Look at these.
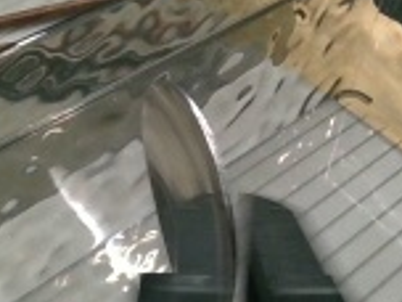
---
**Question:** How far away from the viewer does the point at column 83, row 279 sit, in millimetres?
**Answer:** Approx. 211 millimetres

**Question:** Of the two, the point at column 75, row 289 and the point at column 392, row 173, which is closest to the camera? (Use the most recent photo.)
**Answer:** The point at column 75, row 289

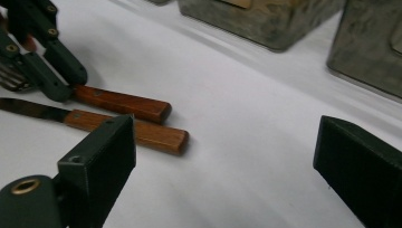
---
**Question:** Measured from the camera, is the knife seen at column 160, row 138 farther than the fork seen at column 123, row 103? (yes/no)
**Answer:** No

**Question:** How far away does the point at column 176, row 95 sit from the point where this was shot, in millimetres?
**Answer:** Approx. 196 millimetres

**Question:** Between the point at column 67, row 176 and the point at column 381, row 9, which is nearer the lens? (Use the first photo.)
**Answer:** The point at column 67, row 176

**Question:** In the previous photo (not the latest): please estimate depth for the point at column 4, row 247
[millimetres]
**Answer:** Approx. 186 millimetres

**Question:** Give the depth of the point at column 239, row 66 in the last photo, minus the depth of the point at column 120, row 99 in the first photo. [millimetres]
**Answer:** 31 millimetres

